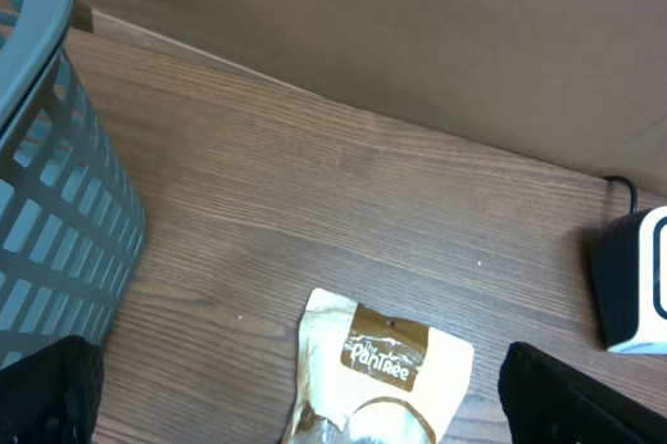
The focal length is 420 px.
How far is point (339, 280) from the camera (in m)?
0.407
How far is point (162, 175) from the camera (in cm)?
44.5
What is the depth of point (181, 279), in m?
0.405
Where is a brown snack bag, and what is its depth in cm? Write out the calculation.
Location: (385, 367)
Endpoints: (298, 365), (465, 390)
Size in pixels = √((465 - 298)² + (390 - 365)²) = 169 px
Physical size ≈ 14.8 cm
Depth = focal length · physical size / size in pixels = 420 · 14.8 / 169 = 36.8 cm
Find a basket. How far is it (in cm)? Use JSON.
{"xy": [14, 212], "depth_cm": 18.5}
